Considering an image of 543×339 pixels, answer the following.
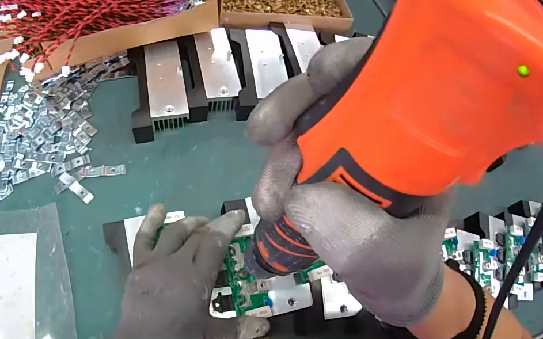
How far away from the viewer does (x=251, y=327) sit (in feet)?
0.878

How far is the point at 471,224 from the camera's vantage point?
0.419 m

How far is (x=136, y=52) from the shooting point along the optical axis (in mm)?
399

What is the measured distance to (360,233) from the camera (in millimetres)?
106

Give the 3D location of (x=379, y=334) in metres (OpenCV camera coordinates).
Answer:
(0.085, 0.113, 0.231)

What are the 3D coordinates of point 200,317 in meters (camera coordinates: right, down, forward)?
(-0.049, 0.110, 0.244)

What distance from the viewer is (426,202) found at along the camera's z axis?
4.91 inches

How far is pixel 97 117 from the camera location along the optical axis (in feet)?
1.272

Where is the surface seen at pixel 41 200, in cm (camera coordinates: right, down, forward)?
(-25.2, 2.9, 33.2)

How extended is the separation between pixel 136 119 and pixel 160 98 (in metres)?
0.038

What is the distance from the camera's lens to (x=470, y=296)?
19.8 cm

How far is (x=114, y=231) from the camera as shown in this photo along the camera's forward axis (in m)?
0.304

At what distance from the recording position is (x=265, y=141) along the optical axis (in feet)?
0.450
